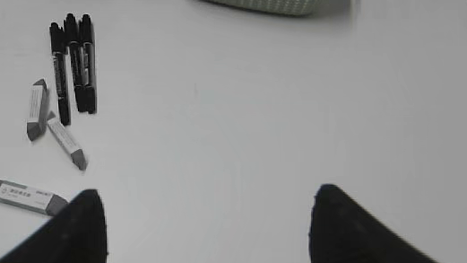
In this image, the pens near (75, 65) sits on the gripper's left.
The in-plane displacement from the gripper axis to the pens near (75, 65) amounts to 13.0 cm to the left and 5.0 cm down.
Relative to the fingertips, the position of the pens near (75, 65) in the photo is higher.
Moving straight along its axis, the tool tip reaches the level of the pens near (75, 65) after 33.2 cm.
